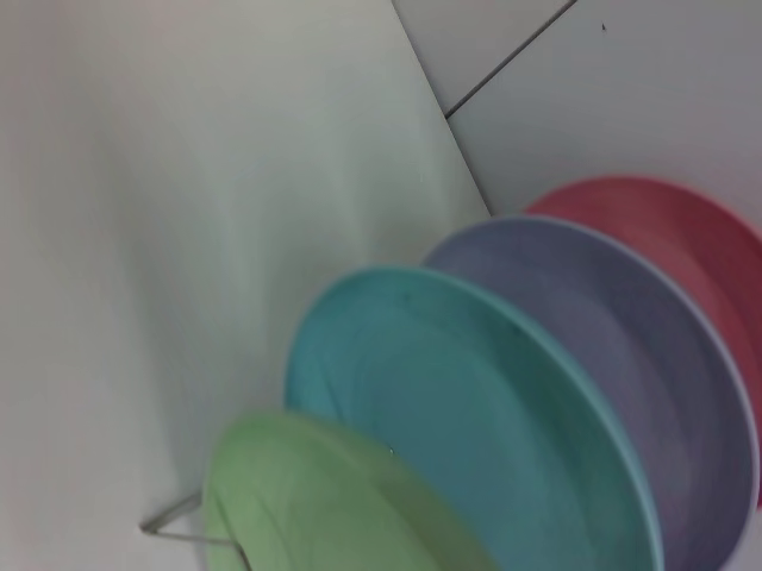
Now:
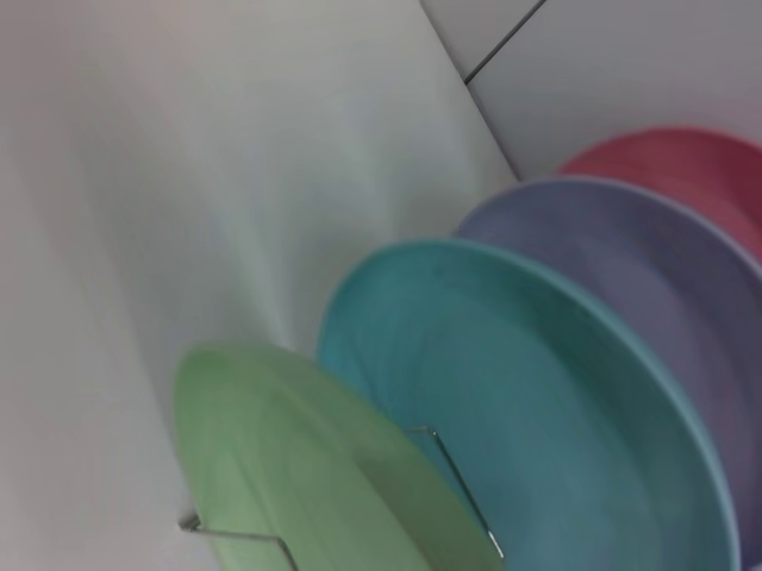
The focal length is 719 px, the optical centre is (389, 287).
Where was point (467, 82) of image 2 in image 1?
[447, 116]
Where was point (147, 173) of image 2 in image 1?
[134, 182]
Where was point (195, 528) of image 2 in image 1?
[156, 531]
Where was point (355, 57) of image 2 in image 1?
[342, 85]
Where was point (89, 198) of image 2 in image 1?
[77, 203]
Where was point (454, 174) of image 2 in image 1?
[429, 202]
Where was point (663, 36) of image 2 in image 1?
[630, 91]
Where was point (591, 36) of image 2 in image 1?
[564, 84]
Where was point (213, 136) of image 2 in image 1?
[201, 151]
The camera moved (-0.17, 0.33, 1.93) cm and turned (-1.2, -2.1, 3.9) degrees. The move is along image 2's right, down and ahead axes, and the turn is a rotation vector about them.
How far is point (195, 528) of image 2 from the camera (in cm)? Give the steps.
Match in image 1: (156, 531)
Lens distortion: small
Corrected for the turn = (156, 531) rotated by (1.2, 2.1, -3.9) degrees = (203, 526)
Shift in x = 203 − 195 = 8 px, too small to triangulate
Estimated depth ≈ 32.6 cm
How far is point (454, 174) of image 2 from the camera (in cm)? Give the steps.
Match in image 1: (429, 202)
Lens distortion: small
Corrected for the turn = (429, 202) rotated by (1.2, 2.1, -3.9) degrees = (449, 183)
Shift in y = 183 − 174 = 9 px, too small to triangulate
Estimated depth ≈ 47.6 cm
